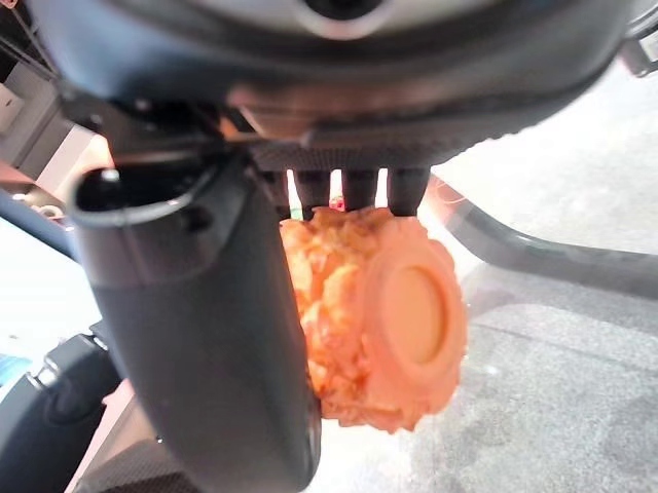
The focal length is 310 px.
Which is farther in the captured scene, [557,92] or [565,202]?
[565,202]

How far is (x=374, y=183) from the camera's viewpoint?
117 millimetres

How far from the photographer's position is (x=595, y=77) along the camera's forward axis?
0.051 m

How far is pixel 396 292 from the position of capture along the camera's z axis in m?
0.100

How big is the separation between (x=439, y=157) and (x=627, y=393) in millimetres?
483

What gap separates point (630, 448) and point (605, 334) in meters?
0.142

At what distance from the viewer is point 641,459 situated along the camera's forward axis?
0.322 meters

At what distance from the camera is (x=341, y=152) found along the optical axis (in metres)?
0.070

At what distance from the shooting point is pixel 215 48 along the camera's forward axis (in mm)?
40

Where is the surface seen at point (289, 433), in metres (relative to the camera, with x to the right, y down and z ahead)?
(-0.009, 0.040, 0.070)

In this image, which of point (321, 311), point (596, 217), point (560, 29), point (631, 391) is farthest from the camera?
point (596, 217)

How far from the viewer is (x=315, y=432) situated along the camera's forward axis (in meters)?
0.084

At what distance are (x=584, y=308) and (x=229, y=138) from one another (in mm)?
569

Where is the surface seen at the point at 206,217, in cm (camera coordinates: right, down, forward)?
(-1.8, -0.6, 4.6)

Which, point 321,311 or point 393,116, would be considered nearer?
point 393,116

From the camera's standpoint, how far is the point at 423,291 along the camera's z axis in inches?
4.34

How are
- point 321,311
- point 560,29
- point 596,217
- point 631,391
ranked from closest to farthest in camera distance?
point 560,29 < point 321,311 < point 631,391 < point 596,217

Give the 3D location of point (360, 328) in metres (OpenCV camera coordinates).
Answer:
(0.009, 0.021, 0.091)

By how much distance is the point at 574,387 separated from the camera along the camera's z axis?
16.34 inches

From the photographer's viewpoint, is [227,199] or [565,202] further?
[565,202]
